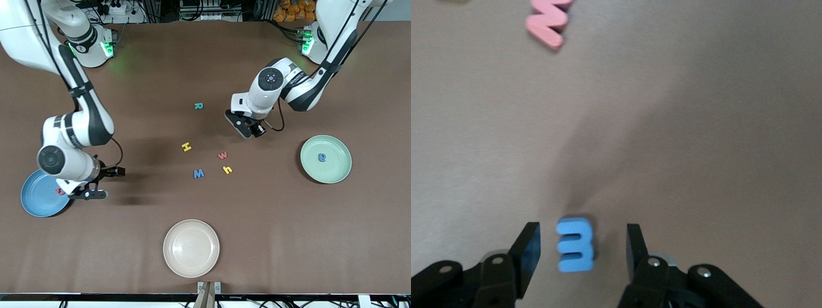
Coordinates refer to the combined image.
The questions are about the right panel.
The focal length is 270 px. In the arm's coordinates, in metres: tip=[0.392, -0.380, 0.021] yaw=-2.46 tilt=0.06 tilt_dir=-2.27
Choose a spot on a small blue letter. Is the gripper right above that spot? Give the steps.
Small blue letter: pixel (575, 243)
Where the gripper would land: (582, 231)
Error right in the picture ~ -0.005 m
Error up in the picture ~ -0.009 m
Picture right, in the arm's axes = (cos(yaw), sin(yaw)) = (cos(-2.46), sin(-2.46)) = (-0.777, -0.630)
Picture up, in the arm's axes = (-sin(yaw), cos(yaw)) = (0.630, -0.777)
Move = error right * picture right + error up * picture up = -0.005 * (-0.777, -0.630) + (-0.009) * (0.630, -0.777) = (-0.002, 0.010) m
New position = tip + move = (0.392, -0.380) + (-0.002, 0.010) = (0.390, -0.370) m
Length of the move = sqrt((-0.002)**2 + 0.010**2) = 0.010 m
Lined up (within 0.02 m)? 0.010 < 0.02, so yes
